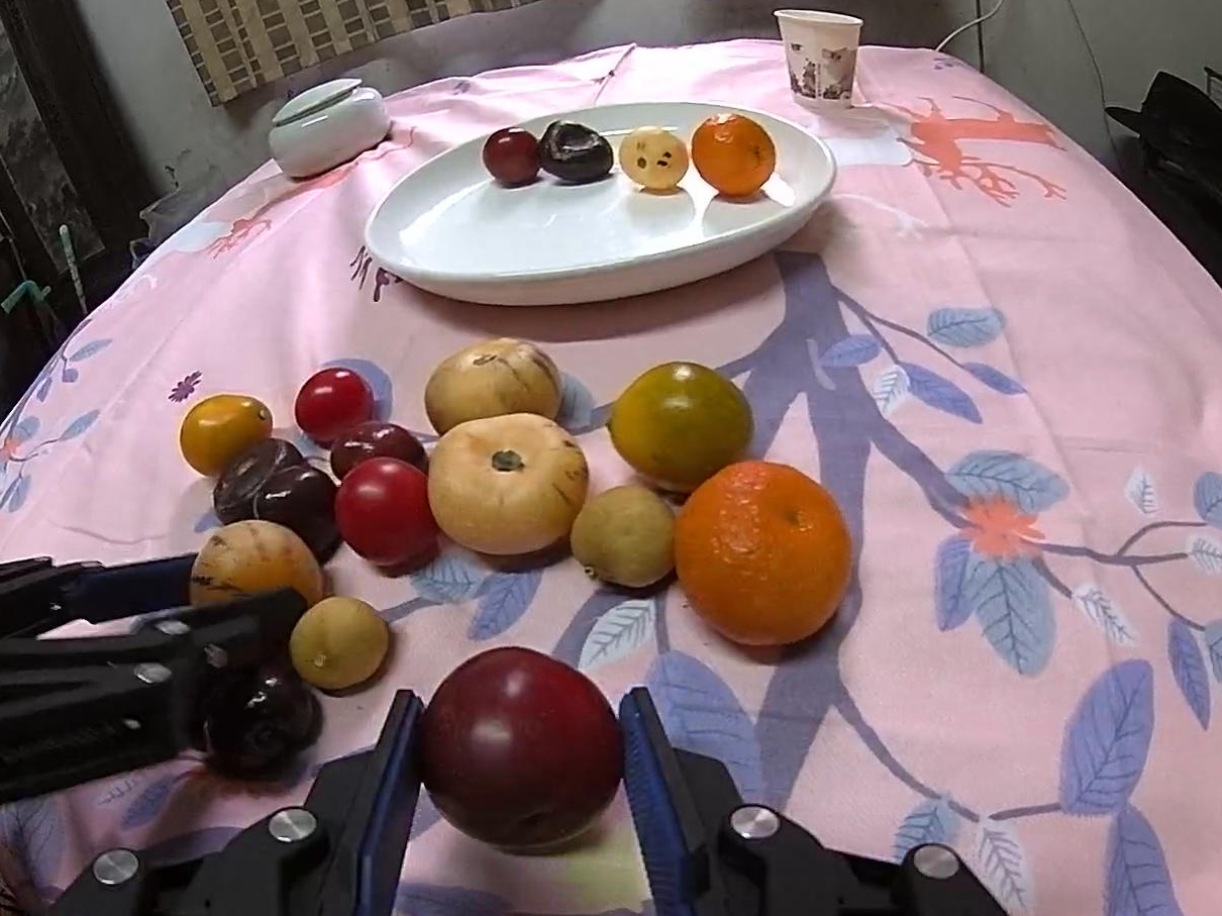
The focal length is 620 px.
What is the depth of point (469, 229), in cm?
32.5
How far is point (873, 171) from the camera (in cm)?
27.8
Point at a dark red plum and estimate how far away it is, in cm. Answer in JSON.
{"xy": [522, 746], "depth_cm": 10.2}
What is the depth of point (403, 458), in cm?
20.2
